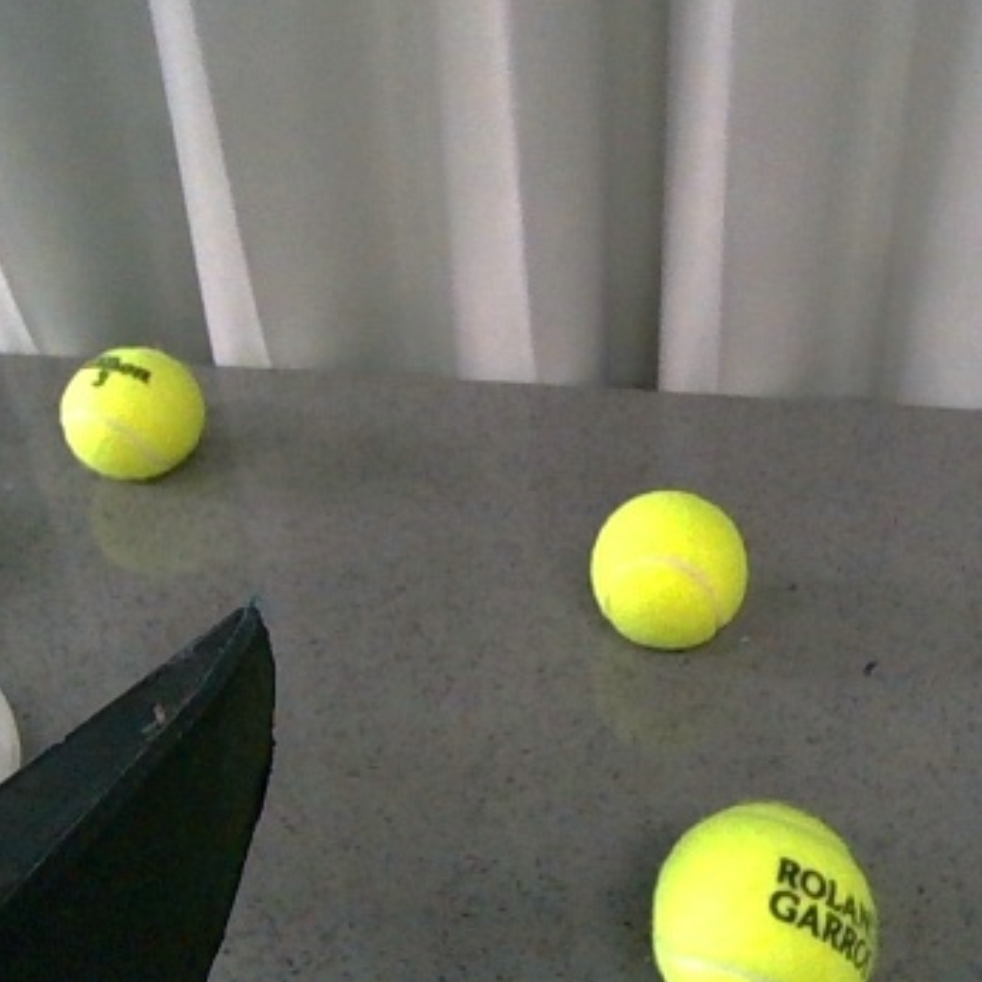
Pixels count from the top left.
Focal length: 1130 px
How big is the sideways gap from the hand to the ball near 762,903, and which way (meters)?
Right by 0.03 metres.
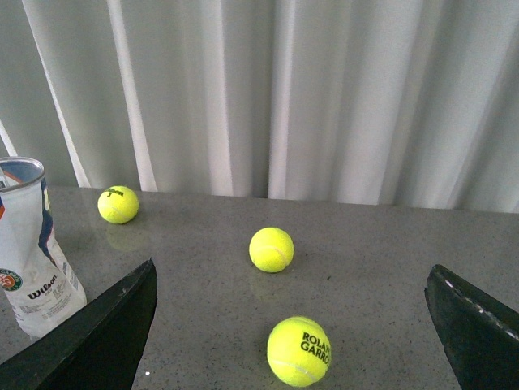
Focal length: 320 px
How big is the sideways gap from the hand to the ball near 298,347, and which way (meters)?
Right by 0.03 metres.
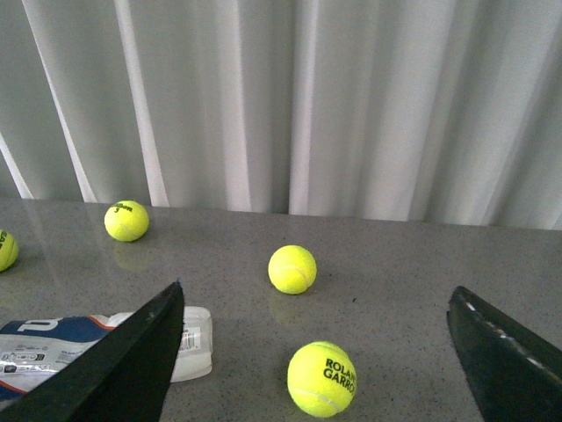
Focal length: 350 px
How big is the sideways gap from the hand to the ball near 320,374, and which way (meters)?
Right by 0.03 metres.
